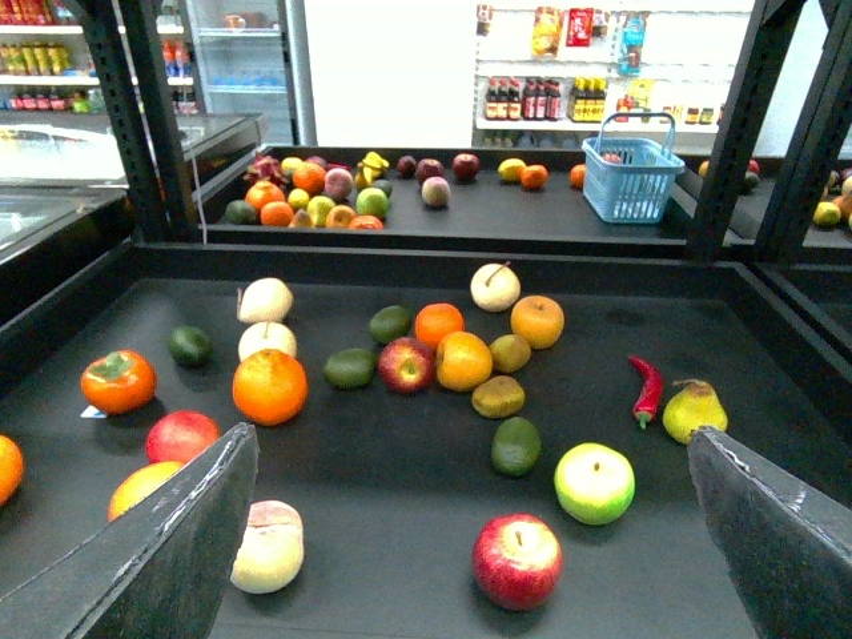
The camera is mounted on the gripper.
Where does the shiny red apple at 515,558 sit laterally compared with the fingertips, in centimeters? 7.2 to the right
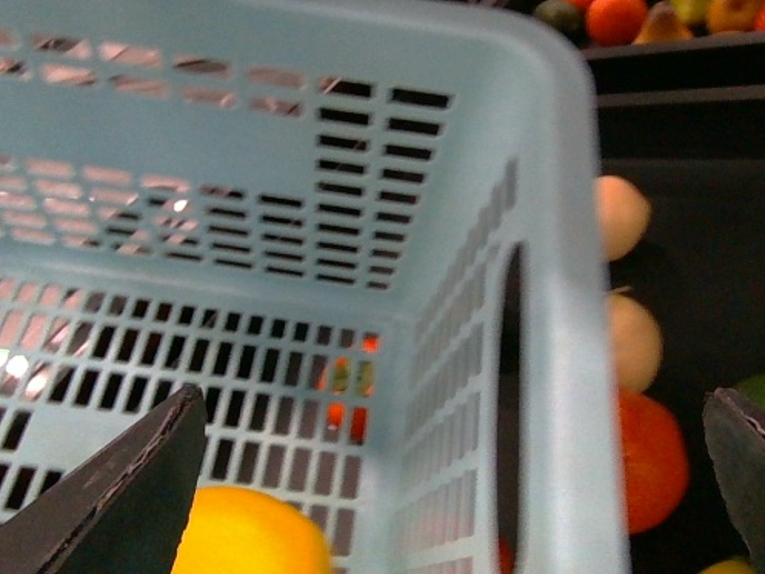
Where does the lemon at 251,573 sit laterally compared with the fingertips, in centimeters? 6.4 to the left
